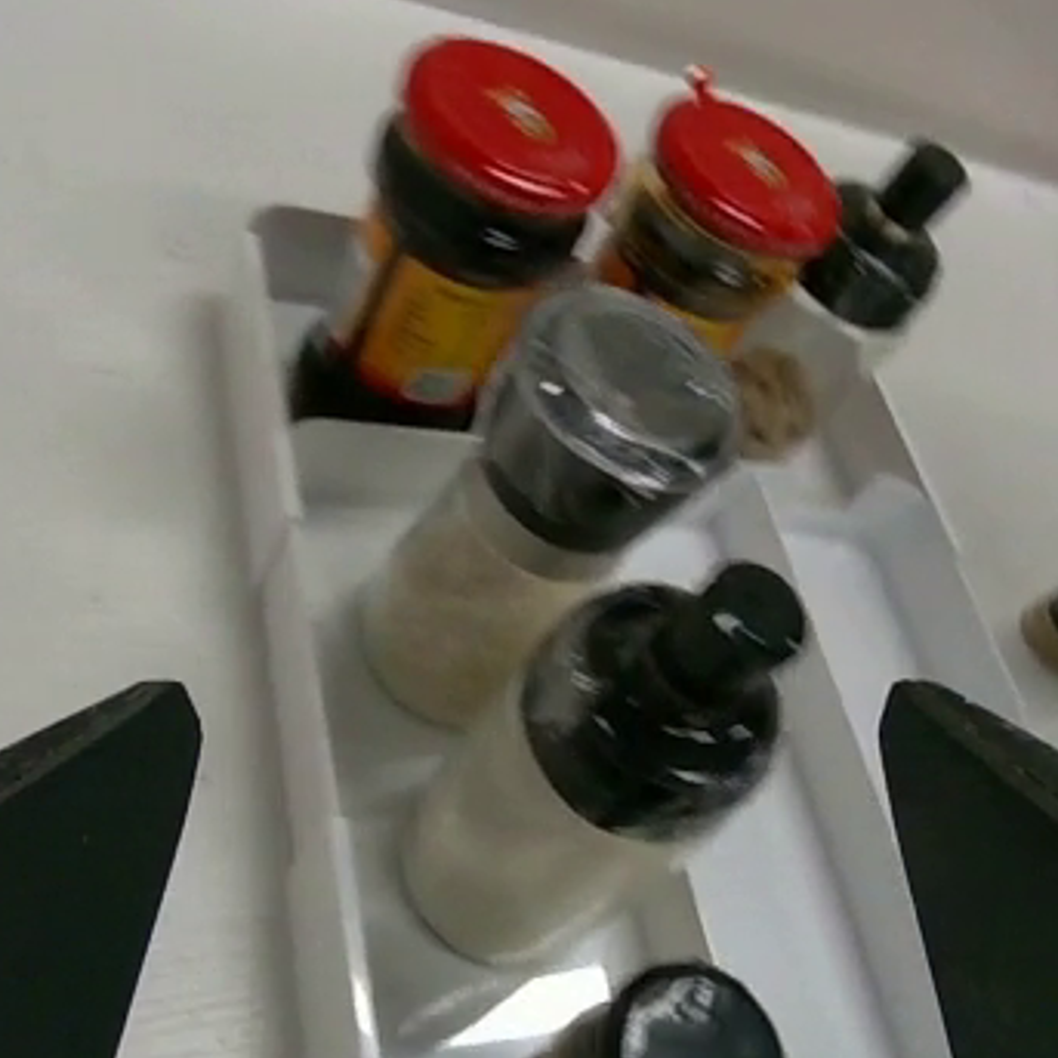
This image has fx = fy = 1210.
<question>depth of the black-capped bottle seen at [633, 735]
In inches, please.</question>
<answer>I'd say 10.2 in.</answer>
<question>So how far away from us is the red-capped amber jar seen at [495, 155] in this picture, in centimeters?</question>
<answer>It's roughly 31.5 cm from the lens.</answer>
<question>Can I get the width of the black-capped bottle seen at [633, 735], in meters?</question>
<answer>Around 0.054 m, I'd say.</answer>
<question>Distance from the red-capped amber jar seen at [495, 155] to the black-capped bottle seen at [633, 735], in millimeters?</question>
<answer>Somewhere around 158 mm.</answer>
